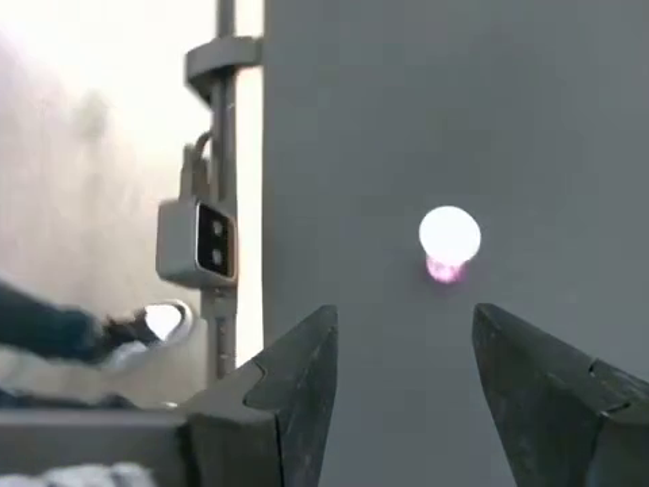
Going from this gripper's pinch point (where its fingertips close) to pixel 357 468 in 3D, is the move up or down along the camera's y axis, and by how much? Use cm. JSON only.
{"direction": "down", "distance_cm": 10.6}

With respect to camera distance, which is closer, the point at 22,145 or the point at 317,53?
the point at 317,53

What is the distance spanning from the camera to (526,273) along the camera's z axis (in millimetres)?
249

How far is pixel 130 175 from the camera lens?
139.7cm

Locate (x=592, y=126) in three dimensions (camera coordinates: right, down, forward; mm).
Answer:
(171, -75, 264)

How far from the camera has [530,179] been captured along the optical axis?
0.264 meters

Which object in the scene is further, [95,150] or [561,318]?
[95,150]

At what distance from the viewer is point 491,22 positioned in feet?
0.990

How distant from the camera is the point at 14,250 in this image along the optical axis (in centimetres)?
141.6

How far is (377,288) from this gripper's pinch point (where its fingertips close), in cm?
16.1

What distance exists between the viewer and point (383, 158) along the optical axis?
0.957 feet

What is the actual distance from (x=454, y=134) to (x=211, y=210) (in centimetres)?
16.2

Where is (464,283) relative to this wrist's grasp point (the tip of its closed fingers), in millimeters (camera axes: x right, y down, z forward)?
(64, 5, 148)

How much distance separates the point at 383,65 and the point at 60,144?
150.3 centimetres

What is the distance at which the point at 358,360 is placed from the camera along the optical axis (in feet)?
0.846

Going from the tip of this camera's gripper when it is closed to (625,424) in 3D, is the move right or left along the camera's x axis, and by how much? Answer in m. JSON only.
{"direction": "right", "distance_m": 0.017}

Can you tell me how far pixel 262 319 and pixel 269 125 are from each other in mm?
139

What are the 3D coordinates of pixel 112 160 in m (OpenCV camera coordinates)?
(-0.658, -0.259, 1.430)

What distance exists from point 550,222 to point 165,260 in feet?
0.736

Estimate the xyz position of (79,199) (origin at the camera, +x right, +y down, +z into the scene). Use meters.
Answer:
(-0.753, -0.135, 1.416)

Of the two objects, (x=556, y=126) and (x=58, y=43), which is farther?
(x=58, y=43)

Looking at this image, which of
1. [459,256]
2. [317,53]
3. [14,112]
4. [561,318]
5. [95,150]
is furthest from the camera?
[14,112]

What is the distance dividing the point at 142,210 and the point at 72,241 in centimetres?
23.7

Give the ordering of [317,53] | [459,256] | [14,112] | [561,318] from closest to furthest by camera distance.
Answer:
[459,256]
[561,318]
[317,53]
[14,112]

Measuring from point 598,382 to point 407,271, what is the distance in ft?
0.670

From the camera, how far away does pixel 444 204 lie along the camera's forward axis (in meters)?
0.273

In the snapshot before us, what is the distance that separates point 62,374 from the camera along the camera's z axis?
121.7cm
